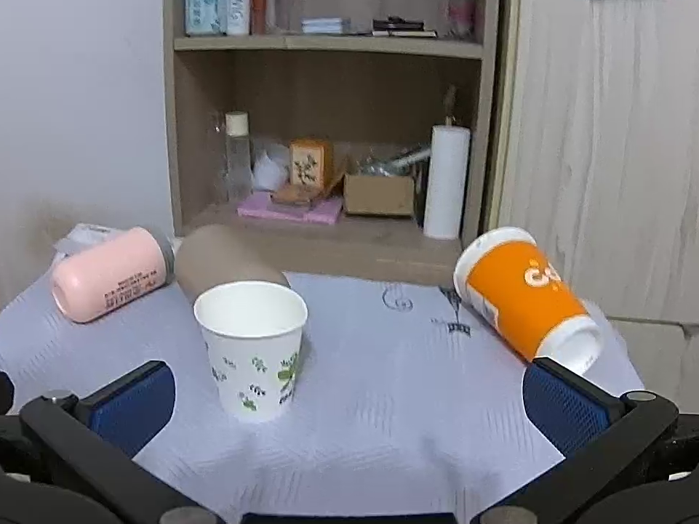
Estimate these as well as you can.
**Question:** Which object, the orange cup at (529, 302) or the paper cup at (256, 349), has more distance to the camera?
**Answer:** The orange cup

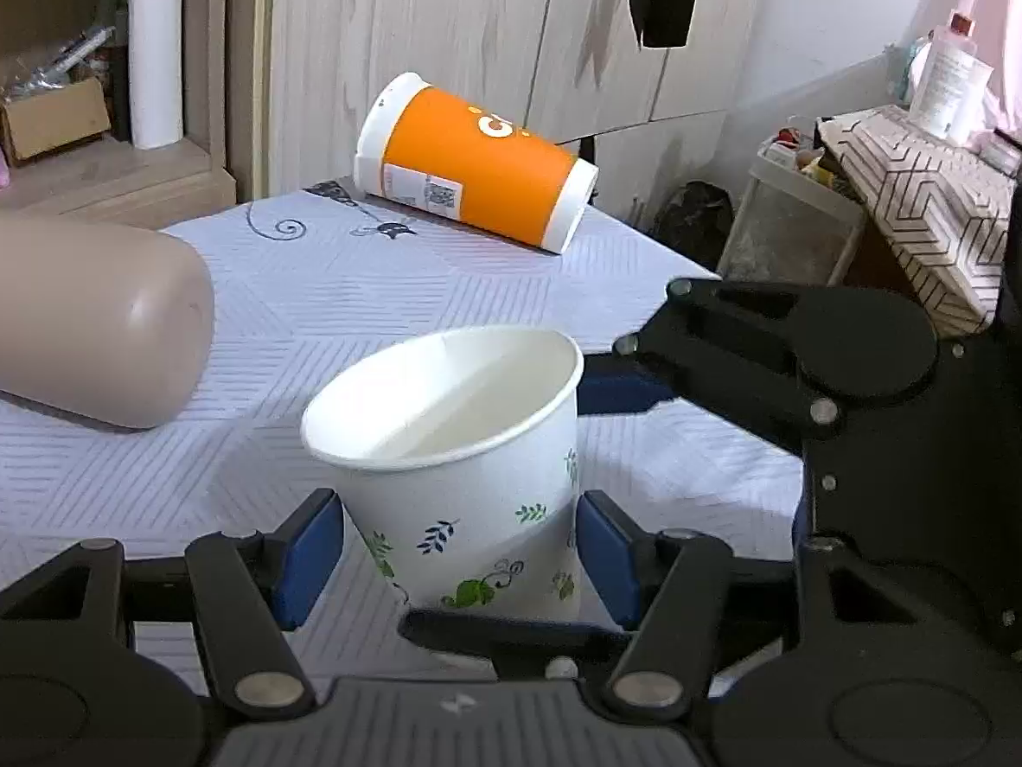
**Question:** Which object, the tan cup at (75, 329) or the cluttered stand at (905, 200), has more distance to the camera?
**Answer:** The cluttered stand

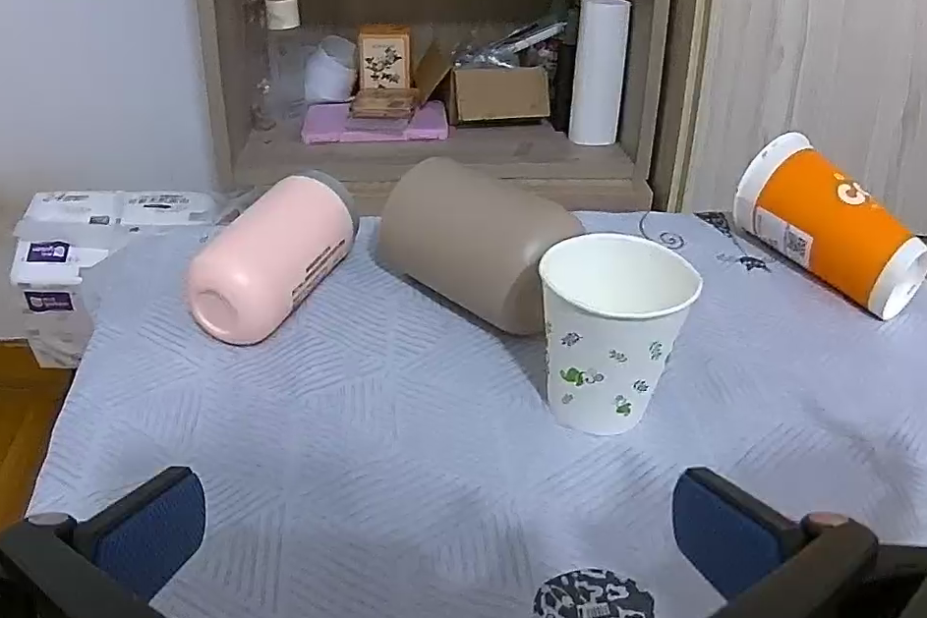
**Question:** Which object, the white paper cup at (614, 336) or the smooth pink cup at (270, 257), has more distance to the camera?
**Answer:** The smooth pink cup

